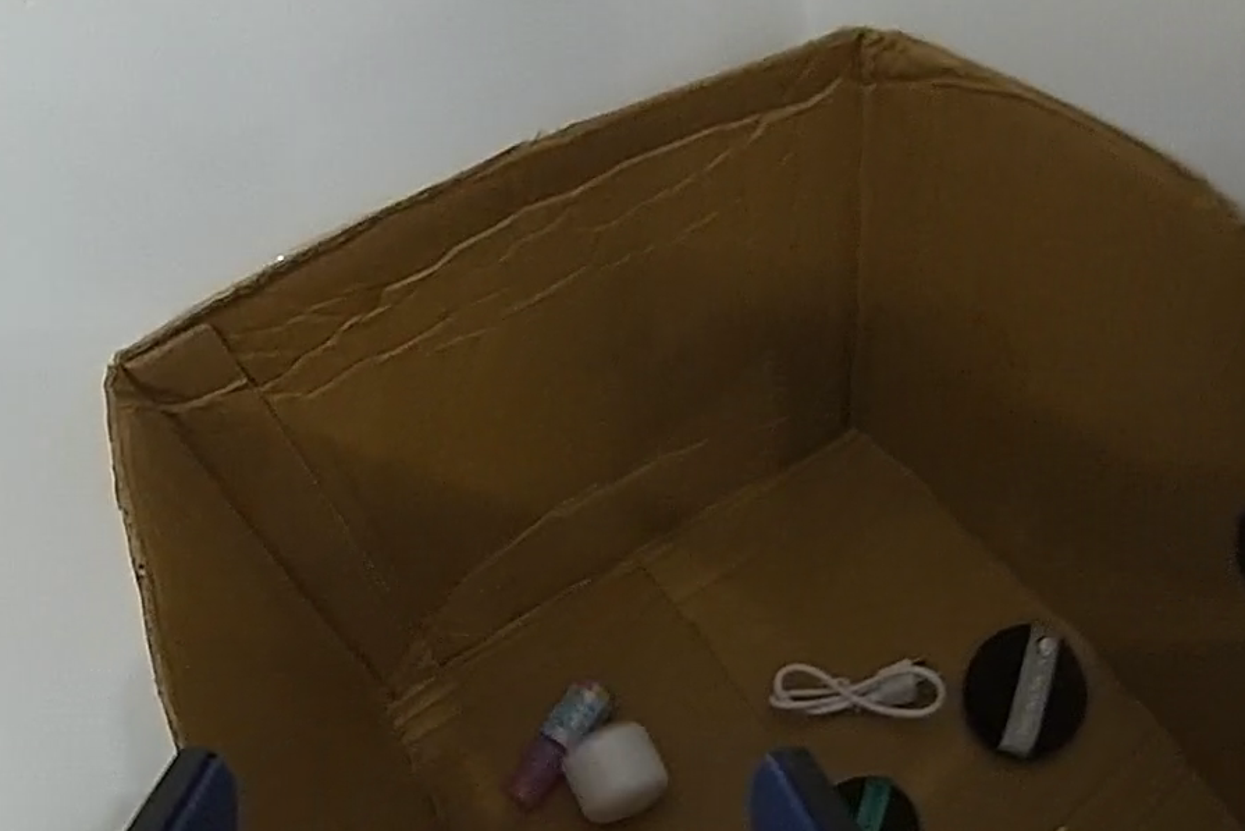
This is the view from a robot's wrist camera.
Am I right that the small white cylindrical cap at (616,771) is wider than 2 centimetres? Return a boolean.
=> True
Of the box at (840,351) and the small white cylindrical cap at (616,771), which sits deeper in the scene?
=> Probably the box.
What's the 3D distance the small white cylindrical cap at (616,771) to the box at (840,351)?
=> About 20.5 centimetres.
